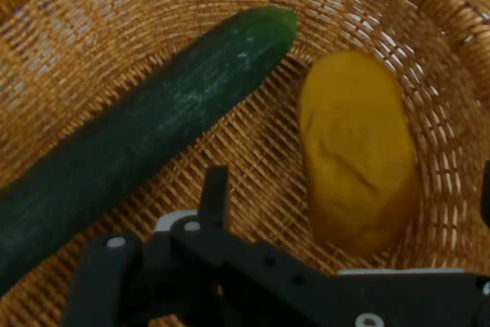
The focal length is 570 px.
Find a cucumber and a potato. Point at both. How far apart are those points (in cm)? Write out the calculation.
Cucumber: pixel (127, 144), depth ≈ 25.9 cm
Potato: pixel (356, 148), depth ≈ 23.7 cm
Offset across the image ≈ 9.9 cm
Depth offset = 25.9 − 23.7 = 2.2 cm
Straight-line distance = √(offset across the image² + depth offset²) = √(9.9² + 2.2²) = 10.1 cm
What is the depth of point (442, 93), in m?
0.268
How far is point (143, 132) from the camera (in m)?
0.262
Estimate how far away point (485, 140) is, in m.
0.244
